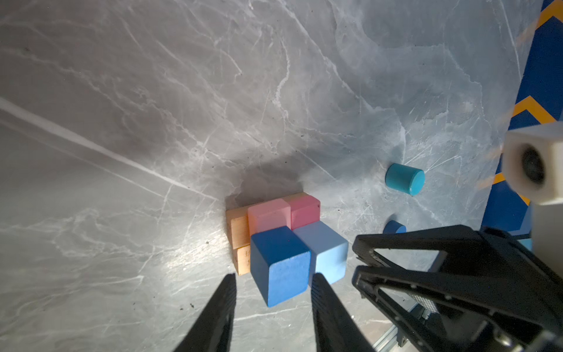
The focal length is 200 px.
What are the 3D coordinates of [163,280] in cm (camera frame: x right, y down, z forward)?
(-8.2, 7.5, 14.5)

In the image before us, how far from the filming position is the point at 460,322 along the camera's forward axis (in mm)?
115

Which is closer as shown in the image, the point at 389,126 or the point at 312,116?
the point at 312,116

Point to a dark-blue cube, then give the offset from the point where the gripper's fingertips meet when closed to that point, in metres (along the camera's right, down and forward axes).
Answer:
[280,262], offset (0.004, -0.002, 0.021)

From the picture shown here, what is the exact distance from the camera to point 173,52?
11.4cm

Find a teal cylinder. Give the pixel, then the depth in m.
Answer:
[403, 178], 0.229 m

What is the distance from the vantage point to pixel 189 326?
6.57 inches

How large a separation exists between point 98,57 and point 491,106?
53.3 cm

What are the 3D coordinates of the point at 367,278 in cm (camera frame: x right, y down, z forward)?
(6.2, 6.6, 13.2)

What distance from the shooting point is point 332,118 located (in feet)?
0.598

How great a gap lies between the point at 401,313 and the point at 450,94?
28.5 centimetres

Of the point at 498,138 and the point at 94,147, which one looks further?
the point at 498,138

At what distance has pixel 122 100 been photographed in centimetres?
10.9

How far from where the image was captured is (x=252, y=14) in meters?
0.128

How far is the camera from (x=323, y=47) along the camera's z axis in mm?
159

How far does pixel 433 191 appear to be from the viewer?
1.062 feet

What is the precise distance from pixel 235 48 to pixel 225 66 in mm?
13

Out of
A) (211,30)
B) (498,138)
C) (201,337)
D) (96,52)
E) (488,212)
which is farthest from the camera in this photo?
(488,212)

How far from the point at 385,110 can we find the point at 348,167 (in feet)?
0.237
